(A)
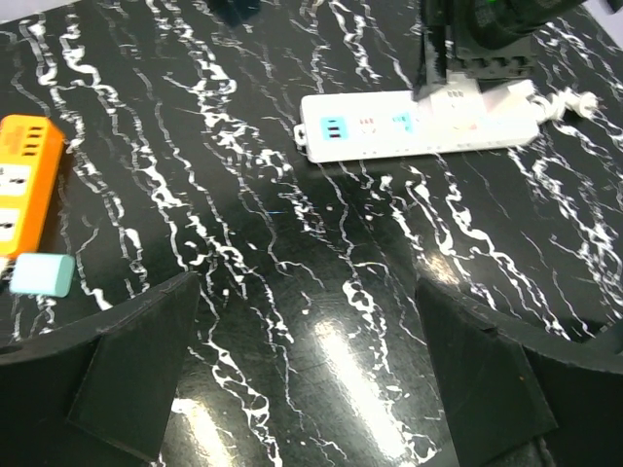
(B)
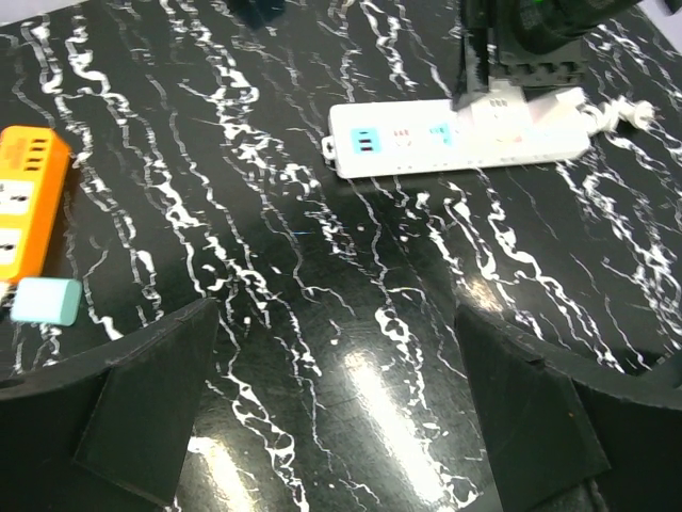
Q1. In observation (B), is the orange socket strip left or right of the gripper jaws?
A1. left

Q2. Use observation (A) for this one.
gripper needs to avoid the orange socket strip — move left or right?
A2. right

